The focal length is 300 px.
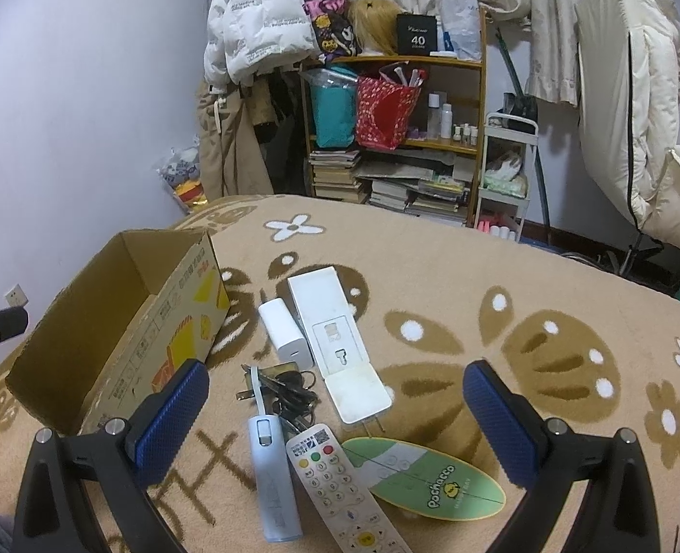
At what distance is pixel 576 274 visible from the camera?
0.366 metres

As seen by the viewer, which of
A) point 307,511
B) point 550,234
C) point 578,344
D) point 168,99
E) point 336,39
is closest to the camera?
point 307,511

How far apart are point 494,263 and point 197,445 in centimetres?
43.0

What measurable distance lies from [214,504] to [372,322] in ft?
0.796

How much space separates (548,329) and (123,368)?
16.35 inches

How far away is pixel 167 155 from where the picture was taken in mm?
1099

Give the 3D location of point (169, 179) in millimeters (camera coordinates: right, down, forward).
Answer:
(-717, -407, 1066)

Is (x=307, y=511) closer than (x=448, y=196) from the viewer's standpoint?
Yes

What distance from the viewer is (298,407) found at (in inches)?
9.27

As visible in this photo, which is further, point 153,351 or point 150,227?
point 150,227

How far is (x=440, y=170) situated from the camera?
1072 mm

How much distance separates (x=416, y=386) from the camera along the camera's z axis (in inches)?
10.20

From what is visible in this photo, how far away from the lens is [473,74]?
35.39 inches

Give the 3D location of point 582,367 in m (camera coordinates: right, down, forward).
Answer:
(0.268, 0.100, 0.238)

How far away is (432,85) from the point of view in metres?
0.969

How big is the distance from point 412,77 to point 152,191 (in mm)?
1144

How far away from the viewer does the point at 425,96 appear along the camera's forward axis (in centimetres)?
92.5

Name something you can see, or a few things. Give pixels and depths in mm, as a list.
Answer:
- white remote control (351, 492): 174 mm
